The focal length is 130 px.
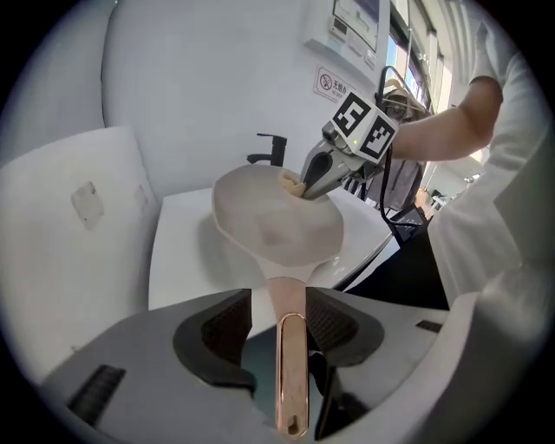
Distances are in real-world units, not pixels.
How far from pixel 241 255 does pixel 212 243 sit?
70mm

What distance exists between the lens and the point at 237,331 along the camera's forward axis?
61 millimetres

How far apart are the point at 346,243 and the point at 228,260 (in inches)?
11.11

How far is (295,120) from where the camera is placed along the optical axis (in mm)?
422

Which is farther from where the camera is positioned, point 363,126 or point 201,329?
point 363,126

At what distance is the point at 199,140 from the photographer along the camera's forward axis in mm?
324

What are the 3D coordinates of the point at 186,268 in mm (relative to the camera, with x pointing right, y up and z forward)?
(-164, -83, 199)

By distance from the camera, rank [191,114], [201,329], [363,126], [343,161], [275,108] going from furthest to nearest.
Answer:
[275,108] → [191,114] → [343,161] → [363,126] → [201,329]

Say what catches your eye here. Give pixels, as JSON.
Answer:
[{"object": "copper-coloured handle", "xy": [290, 365]}]

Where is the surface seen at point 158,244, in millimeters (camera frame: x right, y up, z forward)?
(-249, -47, 213)

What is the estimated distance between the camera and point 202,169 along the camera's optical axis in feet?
1.254

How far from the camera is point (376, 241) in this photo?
327 millimetres

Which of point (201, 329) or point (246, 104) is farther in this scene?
point (246, 104)

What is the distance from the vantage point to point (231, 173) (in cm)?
31.0

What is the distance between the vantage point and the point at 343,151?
6.83 inches

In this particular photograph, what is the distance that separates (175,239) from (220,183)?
0.160 m

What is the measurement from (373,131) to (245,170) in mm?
309

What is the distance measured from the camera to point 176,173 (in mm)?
344
